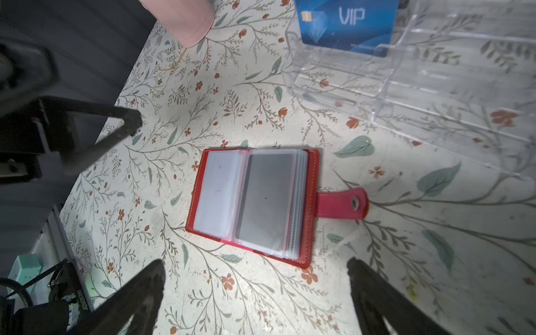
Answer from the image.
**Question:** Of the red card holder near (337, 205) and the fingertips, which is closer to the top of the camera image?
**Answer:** the red card holder near (337, 205)

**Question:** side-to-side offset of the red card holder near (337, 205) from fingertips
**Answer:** 6.6 cm to the right

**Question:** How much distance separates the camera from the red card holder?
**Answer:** 16.0 cm

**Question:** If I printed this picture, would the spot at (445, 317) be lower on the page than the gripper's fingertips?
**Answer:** yes

